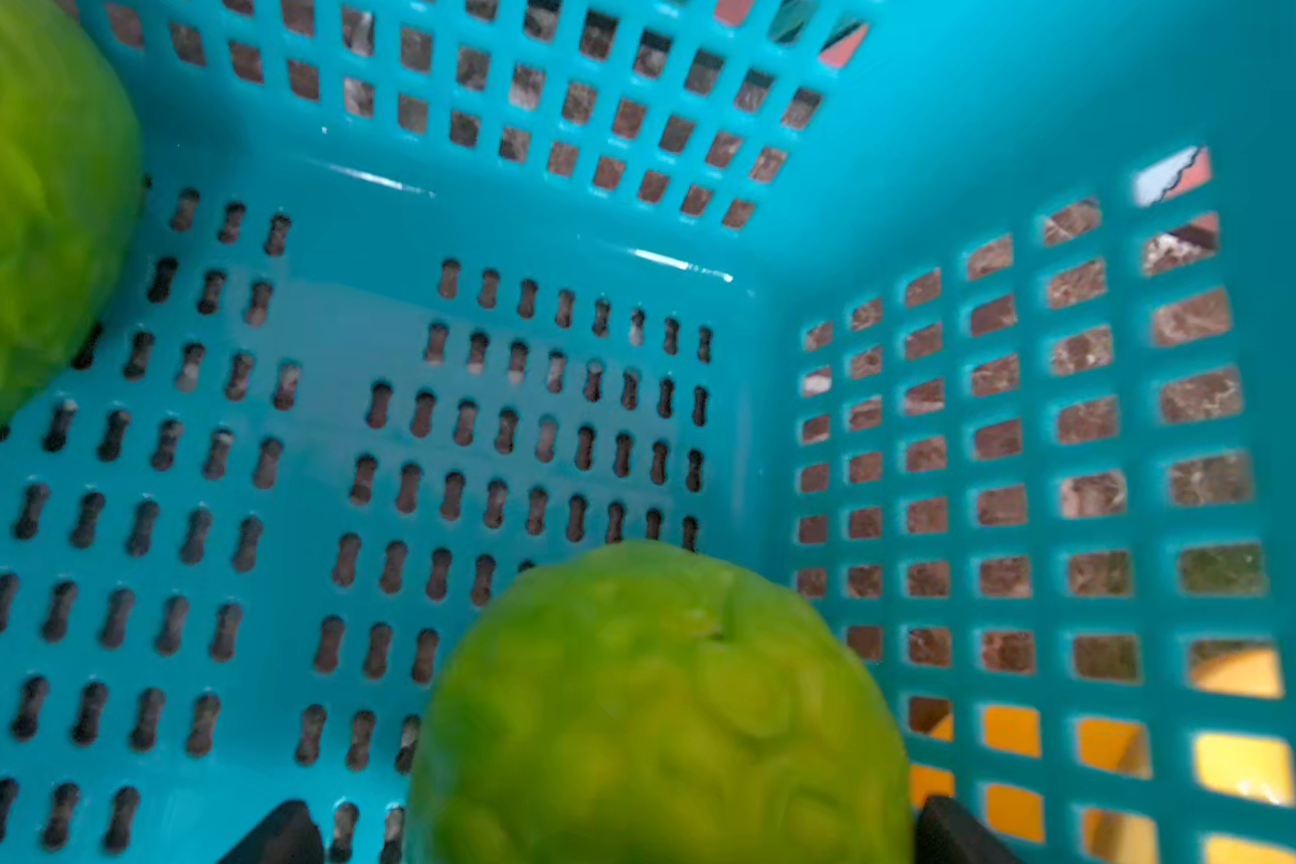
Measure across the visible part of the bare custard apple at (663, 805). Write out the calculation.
True size ≈ 6.6 cm
Endpoints: (407, 805), (910, 805)
Size in the image = 910 - 407 = 503 px
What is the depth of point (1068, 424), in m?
0.103
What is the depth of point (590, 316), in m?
0.158
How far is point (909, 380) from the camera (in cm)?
12.7
